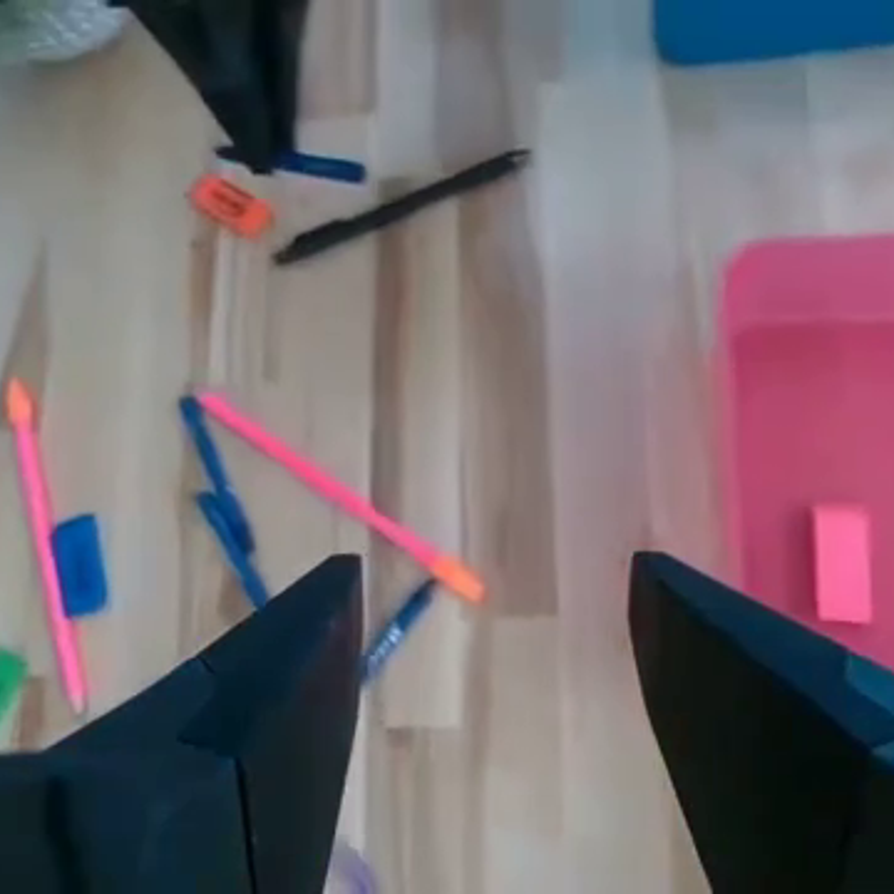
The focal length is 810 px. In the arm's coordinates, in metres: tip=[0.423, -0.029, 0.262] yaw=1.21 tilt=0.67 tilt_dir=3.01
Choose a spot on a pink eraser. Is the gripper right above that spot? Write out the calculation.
Pink eraser: pixel (843, 547)
Going straight down, the gripper lands at: (559, 655)
Offset right in the image ≈ 0.123 m
Offset up in the image ≈ 0.044 m
Image right, in the arm's axes = (cos(yaw), sin(yaw)) = (cos(1.21), sin(1.21)) = (0.353, 0.936)
Image up, in the arm's axes = (-sin(yaw), cos(yaw)) = (-0.936, 0.353)
Move = offset right * image right + offset up * image up = 0.123 * (0.353, 0.936) + 0.044 * (-0.936, 0.353) = (0.002, 0.131) m
Target = tip + move = (0.423, -0.029) + (0.002, 0.131) = (0.425, 0.102) m
Length of the move = sqrt(0.002^2 + 0.131^2) = 0.131 m
Lined up (within 0.02 m)? 0.131 >= 0.02, so no
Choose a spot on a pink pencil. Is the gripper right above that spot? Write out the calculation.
Pink pencil: pixel (450, 572)
Going straight down, the gripper lands at: (559, 655)
Offset right in the image ≈ -0.048 m
Offset up in the image ≈ 0.037 m
Image right, in the arm's axes = (cos(yaw), sin(yaw)) = (cos(1.21), sin(1.21)) = (0.353, 0.936)
Image up, in the arm's axes = (-sin(yaw), cos(yaw)) = (-0.936, 0.353)
Move = offset right * image right + offset up * image up = -0.048 * (0.353, 0.936) + 0.037 * (-0.936, 0.353) = (-0.052, -0.032) m
Target = tip + move = (0.423, -0.029) + (-0.052, -0.032) = (0.371, -0.061) m
Length of the move = sqrt((-0.052)^2 + (-0.032)^2) = 0.061 m
Lined up (within 0.02 m)? 0.061 >= 0.02, so no
